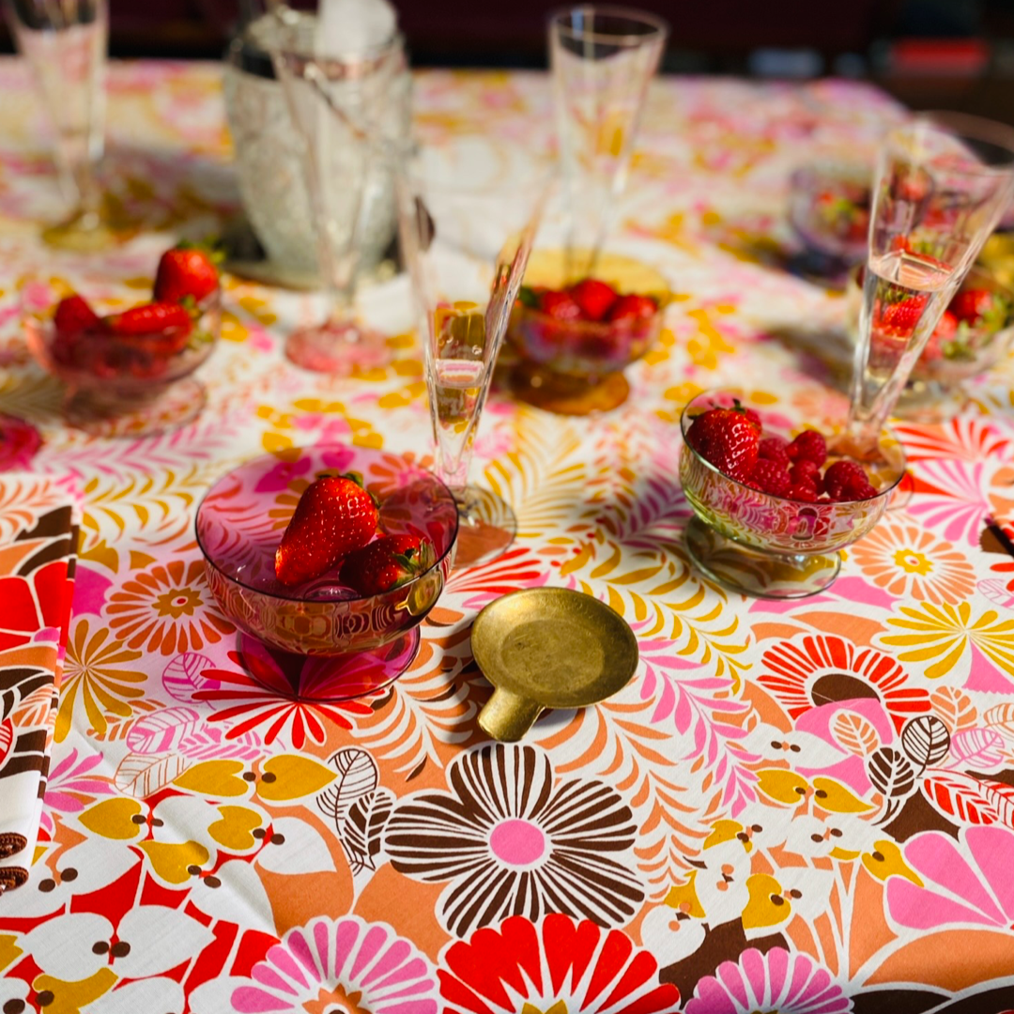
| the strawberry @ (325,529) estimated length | 51 mm |
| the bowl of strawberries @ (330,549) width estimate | 104 mm |
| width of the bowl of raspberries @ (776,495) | 89 mm |
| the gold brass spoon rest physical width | 62 mm |
